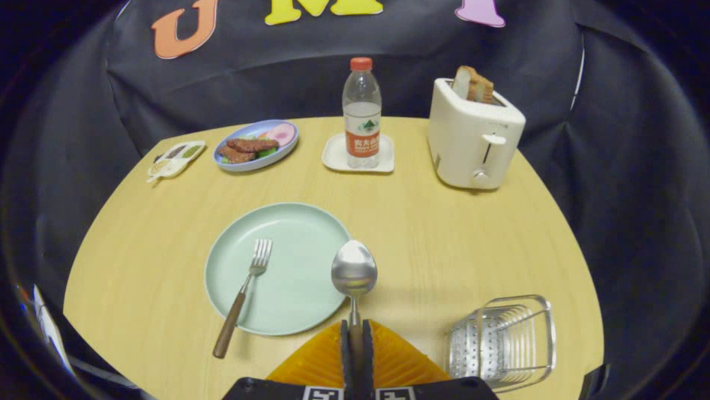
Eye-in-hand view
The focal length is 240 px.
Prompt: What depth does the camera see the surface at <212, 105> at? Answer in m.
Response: around 0.685 m

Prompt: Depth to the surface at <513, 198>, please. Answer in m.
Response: around 0.378 m

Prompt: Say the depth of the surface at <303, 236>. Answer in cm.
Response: around 33.6 cm

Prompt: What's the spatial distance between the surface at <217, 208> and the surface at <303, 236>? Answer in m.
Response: around 0.200 m

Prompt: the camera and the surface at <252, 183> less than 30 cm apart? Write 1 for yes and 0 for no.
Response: 0

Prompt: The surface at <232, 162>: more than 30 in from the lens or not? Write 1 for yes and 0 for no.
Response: 0

